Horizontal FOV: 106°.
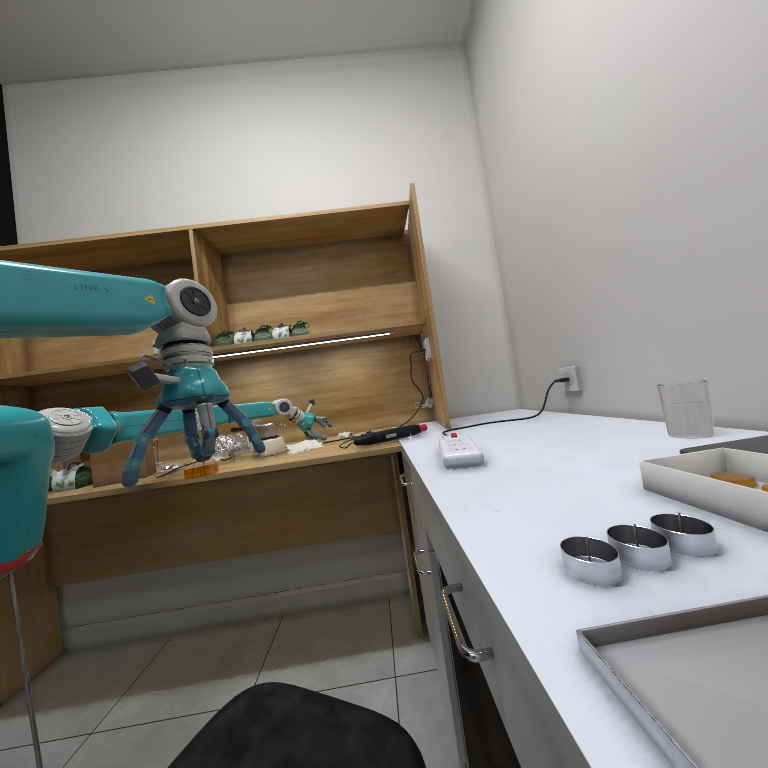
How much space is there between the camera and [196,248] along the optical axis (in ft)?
3.762

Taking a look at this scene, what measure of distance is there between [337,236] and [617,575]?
4.712ft

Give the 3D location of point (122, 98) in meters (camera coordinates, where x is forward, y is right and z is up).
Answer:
(1.379, -1.242, 1.356)

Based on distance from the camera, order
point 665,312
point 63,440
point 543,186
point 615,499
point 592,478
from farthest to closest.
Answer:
point 543,186 → point 665,312 → point 63,440 → point 592,478 → point 615,499

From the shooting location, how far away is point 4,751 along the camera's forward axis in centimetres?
88.8

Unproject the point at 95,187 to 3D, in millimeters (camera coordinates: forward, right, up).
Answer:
(1357, -1349, 919)

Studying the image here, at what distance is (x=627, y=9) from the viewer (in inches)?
26.00

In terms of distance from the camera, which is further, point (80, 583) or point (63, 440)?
point (80, 583)

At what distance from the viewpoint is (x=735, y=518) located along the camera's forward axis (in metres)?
0.264

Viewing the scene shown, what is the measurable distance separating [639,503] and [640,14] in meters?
1.030

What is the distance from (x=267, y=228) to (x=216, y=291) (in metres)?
0.349

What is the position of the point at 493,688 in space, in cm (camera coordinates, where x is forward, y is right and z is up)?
(29.3, 11.0, -30.7)

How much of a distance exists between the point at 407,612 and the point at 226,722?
3.076 feet

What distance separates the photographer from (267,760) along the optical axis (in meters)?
0.398

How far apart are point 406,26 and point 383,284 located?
1202 millimetres

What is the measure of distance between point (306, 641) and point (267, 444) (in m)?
0.821

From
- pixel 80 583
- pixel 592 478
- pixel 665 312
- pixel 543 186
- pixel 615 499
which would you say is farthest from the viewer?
pixel 80 583

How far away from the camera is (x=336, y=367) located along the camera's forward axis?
1348 millimetres

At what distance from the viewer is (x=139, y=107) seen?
1380 millimetres

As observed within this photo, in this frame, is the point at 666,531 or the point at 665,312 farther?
the point at 665,312

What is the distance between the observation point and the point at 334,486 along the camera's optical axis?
4.286 feet

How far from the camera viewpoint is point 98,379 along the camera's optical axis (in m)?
1.304
